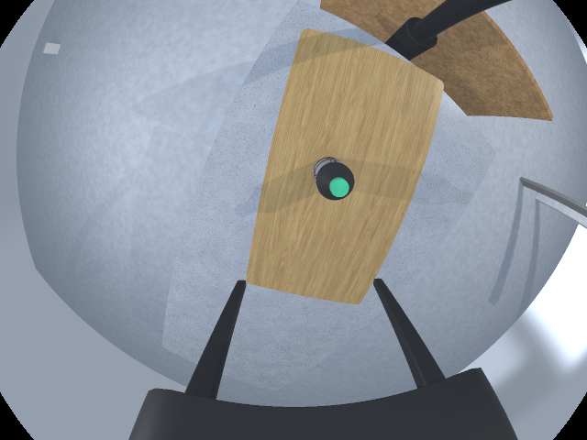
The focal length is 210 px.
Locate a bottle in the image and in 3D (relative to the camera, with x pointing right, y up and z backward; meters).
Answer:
(333,174), at (0.066, 0.076, -0.343)

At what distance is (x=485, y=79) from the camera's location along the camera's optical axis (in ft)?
1.068

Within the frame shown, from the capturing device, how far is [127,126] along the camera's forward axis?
1.115m

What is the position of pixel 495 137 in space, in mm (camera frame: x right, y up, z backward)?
(1557, 639, -1007)

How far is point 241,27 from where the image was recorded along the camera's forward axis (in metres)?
0.876

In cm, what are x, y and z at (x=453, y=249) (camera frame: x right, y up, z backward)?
(132.2, -24.6, -139.2)

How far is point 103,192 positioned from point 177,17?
1.527 metres

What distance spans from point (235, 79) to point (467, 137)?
1.180 m

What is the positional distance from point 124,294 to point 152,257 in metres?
0.968

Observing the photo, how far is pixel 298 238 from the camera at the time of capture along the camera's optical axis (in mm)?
533

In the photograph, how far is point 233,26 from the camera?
2.850 ft

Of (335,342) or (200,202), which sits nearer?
(200,202)

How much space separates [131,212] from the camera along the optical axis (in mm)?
1385

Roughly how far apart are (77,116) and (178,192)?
1.444 metres

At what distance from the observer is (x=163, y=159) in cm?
121.6

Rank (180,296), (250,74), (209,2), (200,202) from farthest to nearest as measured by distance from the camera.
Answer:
1. (209,2)
2. (180,296)
3. (200,202)
4. (250,74)

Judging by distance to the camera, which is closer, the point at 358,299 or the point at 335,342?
the point at 358,299

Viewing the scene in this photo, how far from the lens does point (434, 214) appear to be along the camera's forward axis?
49.0 centimetres
